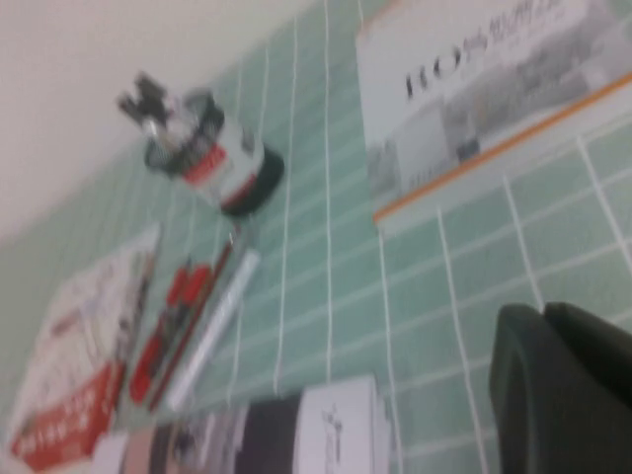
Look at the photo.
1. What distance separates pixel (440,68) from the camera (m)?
Roughly 0.472 m.
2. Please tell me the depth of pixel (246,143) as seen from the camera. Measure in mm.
That's 549 mm.
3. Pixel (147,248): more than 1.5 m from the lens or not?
no
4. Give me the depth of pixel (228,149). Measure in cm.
That's 53.6 cm.
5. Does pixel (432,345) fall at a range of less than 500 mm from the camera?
yes
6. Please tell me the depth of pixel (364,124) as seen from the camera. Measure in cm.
I'd say 50.4 cm.
